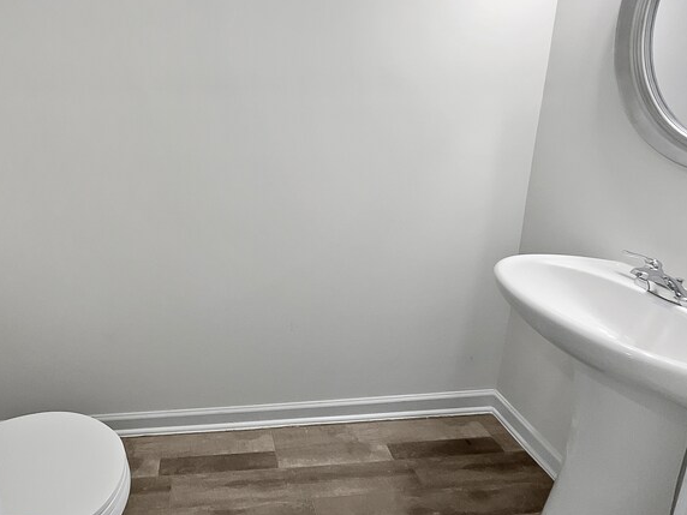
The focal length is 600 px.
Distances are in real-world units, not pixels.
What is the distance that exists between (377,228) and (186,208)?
651mm

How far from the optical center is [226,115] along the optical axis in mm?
1889

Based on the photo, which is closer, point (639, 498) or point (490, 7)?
point (639, 498)

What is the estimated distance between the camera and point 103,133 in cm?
183

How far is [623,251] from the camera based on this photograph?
166 cm

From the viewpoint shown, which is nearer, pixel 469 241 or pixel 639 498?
pixel 639 498

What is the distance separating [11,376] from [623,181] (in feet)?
6.63

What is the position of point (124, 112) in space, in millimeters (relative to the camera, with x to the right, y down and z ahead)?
(-666, -442, 1824)

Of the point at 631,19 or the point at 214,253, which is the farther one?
the point at 214,253

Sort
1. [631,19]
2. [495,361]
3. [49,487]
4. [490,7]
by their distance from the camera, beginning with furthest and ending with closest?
[495,361] > [490,7] > [631,19] > [49,487]

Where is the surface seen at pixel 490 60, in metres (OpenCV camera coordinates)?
(0.49, -0.66, 2.02)

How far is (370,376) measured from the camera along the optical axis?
89.4 inches

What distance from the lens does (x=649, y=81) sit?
1624 mm

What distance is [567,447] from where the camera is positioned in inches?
64.4

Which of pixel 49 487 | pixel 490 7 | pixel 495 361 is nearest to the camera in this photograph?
pixel 49 487

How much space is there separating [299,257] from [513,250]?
80 cm

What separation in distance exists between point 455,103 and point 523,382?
105 cm

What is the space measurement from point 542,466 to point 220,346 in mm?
1194

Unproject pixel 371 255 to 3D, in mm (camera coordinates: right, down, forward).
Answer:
(100, -8, 2132)

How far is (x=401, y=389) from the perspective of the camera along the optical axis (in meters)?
2.32

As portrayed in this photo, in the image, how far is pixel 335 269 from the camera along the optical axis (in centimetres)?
212

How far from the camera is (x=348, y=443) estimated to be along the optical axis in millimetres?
2156

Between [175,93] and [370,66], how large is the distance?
618mm
